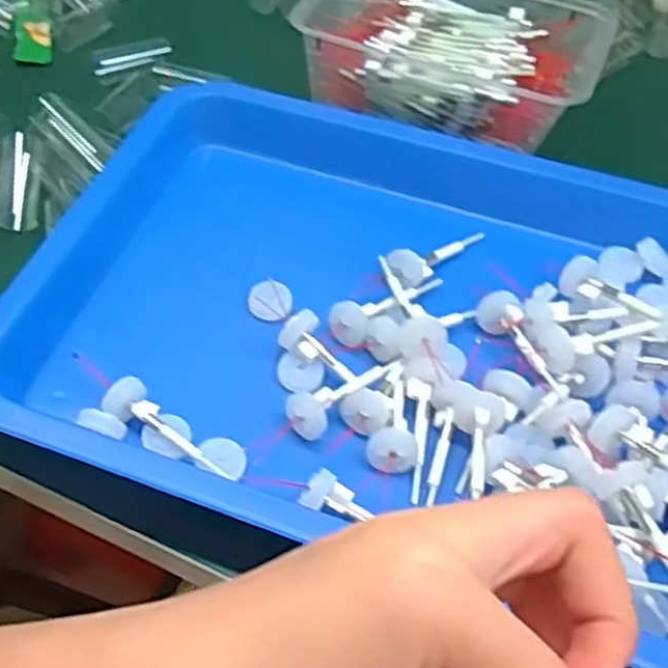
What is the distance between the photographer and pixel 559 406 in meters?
0.343

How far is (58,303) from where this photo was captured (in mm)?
351

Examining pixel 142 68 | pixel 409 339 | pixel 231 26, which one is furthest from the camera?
pixel 231 26

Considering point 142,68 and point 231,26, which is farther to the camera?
point 231,26

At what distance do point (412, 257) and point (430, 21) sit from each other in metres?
0.190

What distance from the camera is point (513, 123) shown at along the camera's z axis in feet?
1.518

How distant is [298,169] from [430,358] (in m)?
0.187

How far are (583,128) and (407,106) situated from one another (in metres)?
0.126

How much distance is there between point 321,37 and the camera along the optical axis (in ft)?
1.503

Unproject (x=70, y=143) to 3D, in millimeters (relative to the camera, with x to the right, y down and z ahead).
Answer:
(-152, -109, 428)

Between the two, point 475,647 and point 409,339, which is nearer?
point 475,647

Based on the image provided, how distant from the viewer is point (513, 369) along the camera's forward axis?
14.28 inches

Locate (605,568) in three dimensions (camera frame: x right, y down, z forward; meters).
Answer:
(0.060, 0.054, 0.188)

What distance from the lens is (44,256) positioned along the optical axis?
1.148 feet

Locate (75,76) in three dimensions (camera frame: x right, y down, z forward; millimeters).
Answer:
(-177, -175, 511)

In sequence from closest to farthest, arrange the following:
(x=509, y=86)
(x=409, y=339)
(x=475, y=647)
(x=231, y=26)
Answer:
(x=475, y=647) < (x=409, y=339) < (x=509, y=86) < (x=231, y=26)

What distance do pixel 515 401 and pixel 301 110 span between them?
0.221 m

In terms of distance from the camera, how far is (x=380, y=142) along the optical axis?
482 mm

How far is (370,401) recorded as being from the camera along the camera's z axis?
1.117ft

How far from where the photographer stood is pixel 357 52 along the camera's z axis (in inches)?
18.23

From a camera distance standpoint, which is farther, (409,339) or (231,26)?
(231,26)

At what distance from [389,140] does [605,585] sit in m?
0.343

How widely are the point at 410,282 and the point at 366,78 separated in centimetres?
14.1
